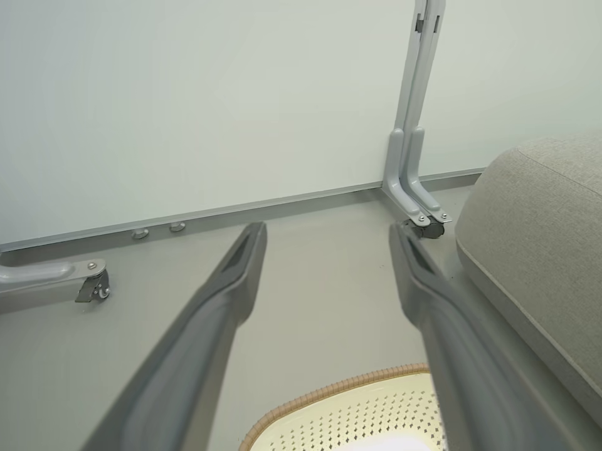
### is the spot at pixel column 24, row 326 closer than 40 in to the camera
Yes.

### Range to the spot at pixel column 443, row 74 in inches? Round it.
29 in.

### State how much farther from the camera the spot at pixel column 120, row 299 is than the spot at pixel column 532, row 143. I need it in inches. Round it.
6 in.

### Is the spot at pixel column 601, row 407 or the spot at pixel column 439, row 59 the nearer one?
The spot at pixel column 601, row 407.

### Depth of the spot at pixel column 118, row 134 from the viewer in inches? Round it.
24 in.

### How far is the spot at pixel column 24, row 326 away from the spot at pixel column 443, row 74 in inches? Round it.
42 in.

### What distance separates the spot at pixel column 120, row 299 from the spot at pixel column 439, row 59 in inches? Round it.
36 in.

